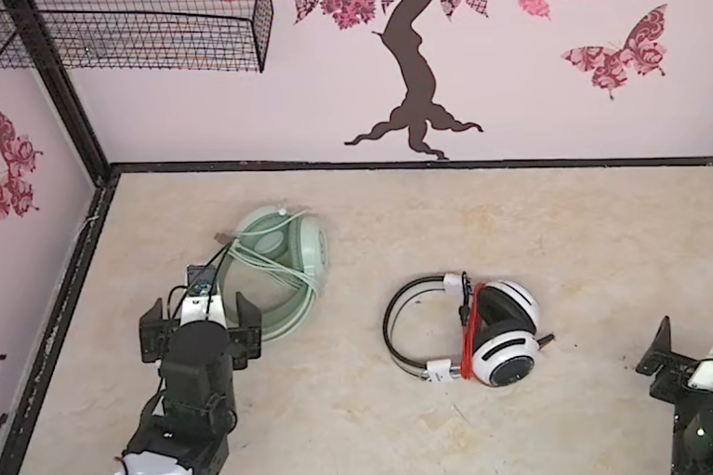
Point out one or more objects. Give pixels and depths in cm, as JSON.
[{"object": "red headphone cable", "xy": [472, 309], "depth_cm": 95.2}, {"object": "white black over-ear headphones", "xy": [504, 338], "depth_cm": 89.9}]
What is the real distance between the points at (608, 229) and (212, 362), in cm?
75.0
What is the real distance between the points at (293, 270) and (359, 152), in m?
0.342
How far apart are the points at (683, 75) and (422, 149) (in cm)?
47.1
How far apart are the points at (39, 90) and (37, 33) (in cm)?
9.4
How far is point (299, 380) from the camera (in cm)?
97.2
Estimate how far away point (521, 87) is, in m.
1.176
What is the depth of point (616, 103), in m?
1.191
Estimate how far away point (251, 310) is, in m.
0.799
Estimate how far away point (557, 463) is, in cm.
89.1
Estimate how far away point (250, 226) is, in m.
1.032
